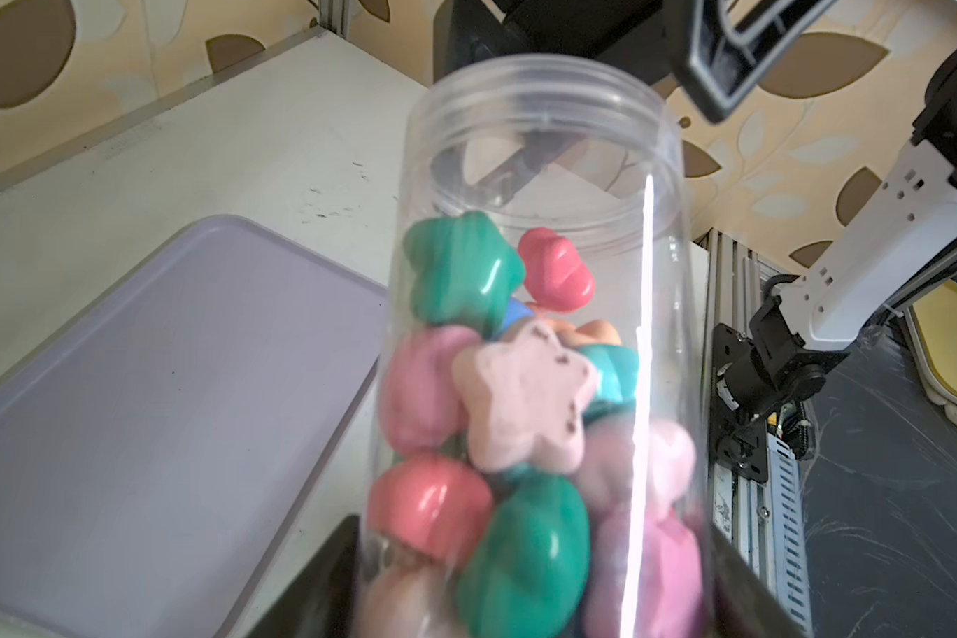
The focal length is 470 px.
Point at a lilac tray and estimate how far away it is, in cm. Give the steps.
Position in the image: (98, 506)
Opposite edges: (20, 366), (294, 518)
Apparent size = sqrt((294 - 20)^2 + (518 - 366)^2) = 313 px
Physical size: about 22.1 cm
Depth = focal length * physical size / apparent size = 470 * 22.1 / 313 = 33.2 cm
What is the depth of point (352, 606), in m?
0.077
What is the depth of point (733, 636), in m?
0.071
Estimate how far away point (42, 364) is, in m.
0.344
